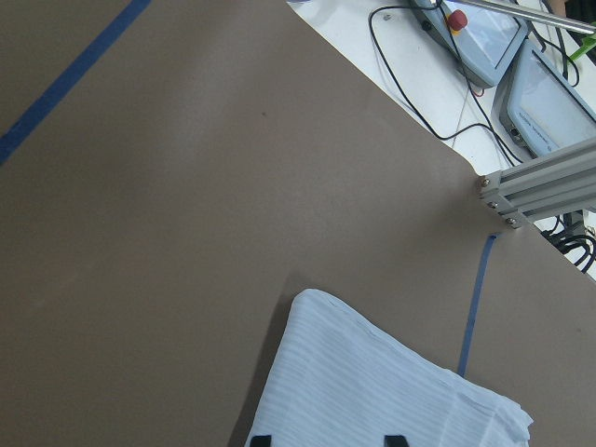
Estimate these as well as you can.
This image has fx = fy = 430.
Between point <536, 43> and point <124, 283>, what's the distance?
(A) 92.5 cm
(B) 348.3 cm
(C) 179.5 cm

A

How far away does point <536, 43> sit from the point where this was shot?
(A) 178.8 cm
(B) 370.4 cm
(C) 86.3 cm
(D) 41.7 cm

C

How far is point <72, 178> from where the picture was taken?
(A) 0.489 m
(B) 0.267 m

B

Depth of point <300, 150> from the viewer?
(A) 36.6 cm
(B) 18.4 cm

A

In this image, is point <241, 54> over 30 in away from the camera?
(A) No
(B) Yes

A

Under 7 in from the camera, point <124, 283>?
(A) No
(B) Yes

A

